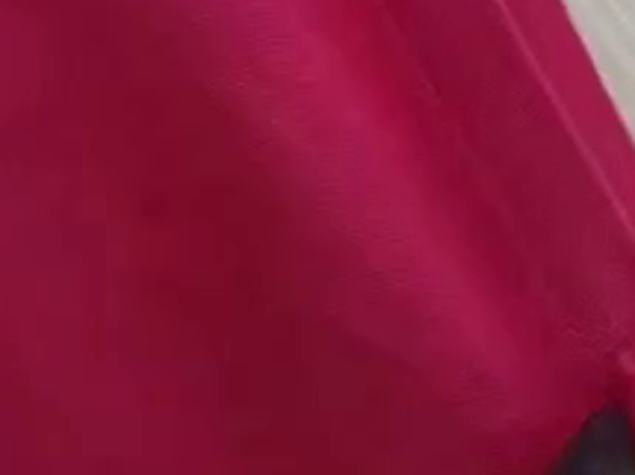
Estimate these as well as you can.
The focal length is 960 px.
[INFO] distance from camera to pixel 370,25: 0.152m
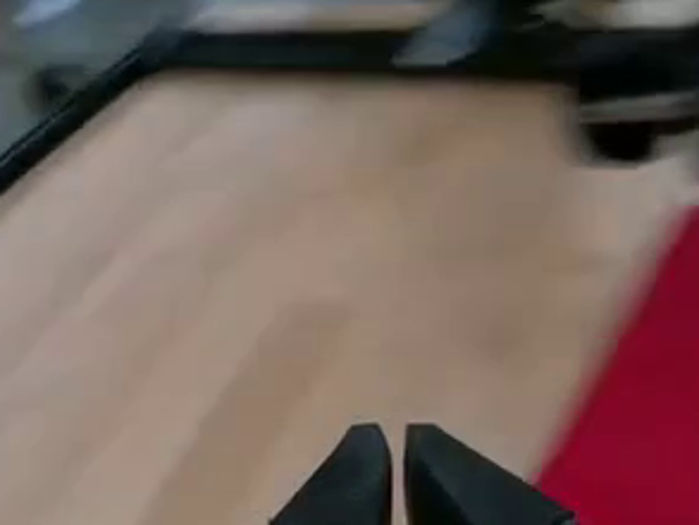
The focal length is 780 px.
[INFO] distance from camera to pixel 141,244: 0.550m
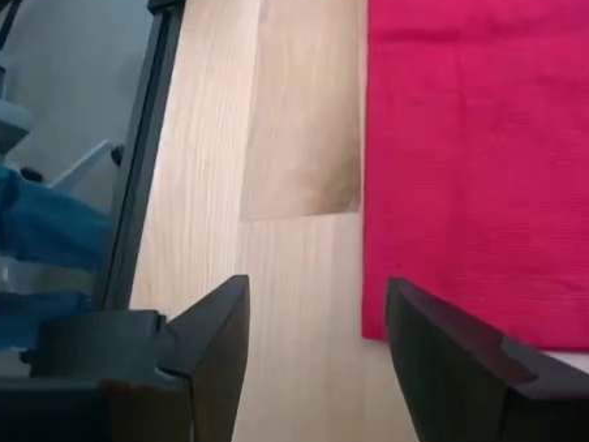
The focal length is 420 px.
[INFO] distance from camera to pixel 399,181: 0.148m
